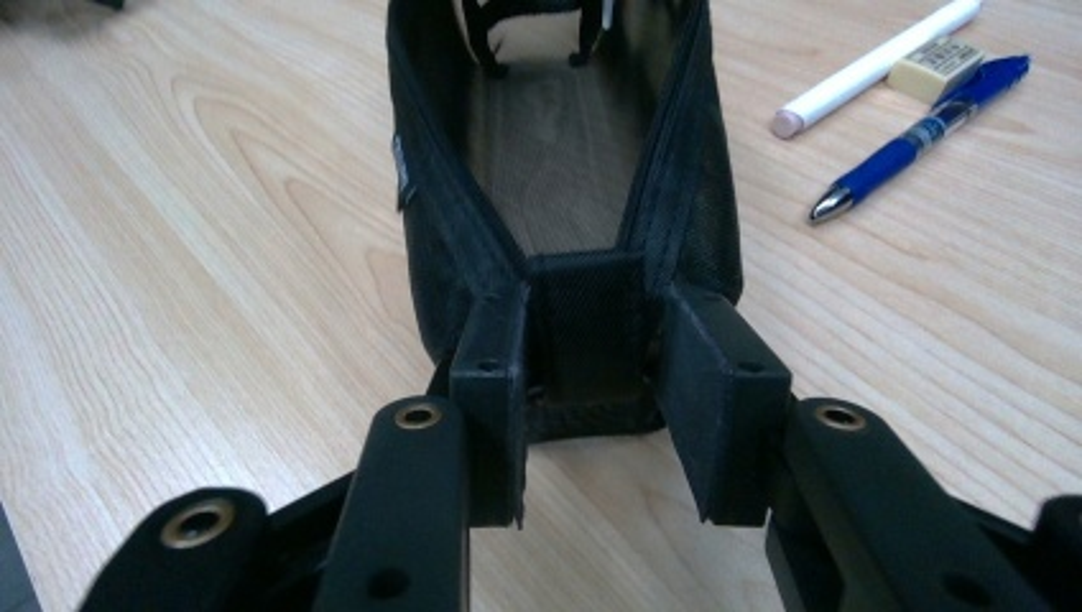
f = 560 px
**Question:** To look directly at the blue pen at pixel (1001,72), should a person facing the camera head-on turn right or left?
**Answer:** left

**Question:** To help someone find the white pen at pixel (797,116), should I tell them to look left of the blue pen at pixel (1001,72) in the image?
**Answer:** yes

